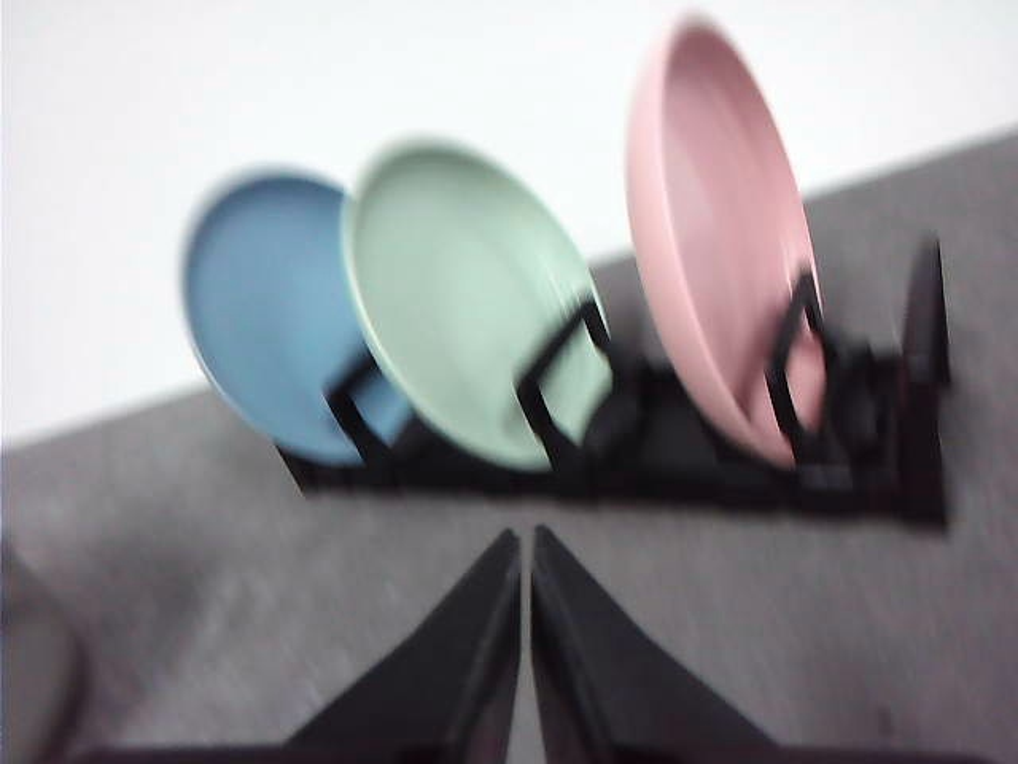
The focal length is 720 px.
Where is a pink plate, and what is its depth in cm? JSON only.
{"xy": [716, 206], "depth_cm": 38.5}
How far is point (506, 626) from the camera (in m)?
0.095
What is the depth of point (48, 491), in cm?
68.4
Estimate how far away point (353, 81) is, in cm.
66.9
